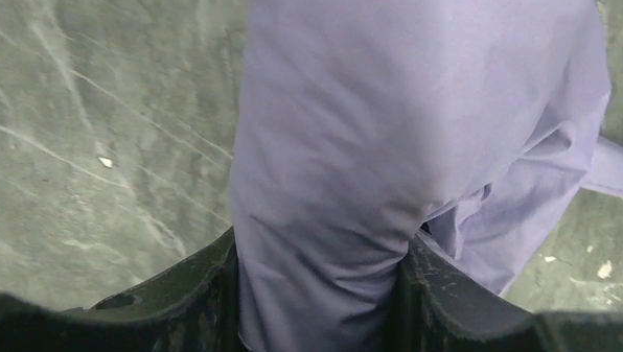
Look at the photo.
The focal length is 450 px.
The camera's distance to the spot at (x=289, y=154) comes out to 9.6 centimeters.
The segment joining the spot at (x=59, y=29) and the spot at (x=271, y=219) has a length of 8.0 centimeters.
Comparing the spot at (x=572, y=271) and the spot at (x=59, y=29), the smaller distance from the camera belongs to the spot at (x=59, y=29).
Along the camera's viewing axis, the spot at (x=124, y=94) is 13.4 centimeters out.
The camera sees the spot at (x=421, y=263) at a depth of 9.7 centimeters.
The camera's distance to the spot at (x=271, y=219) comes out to 10.4 centimeters.
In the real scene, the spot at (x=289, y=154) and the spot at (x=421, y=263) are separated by 3.7 centimeters, point to point.
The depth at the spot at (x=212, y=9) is 12.7 centimeters.
